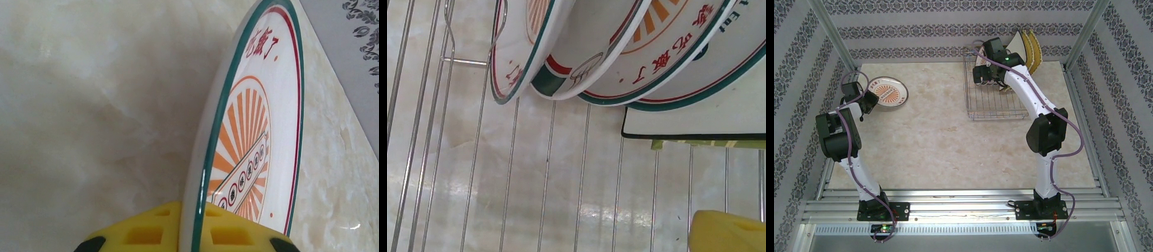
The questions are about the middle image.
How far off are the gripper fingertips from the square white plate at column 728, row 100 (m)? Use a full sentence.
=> The square white plate at column 728, row 100 is located 0.167m from the end effector's fingertips.
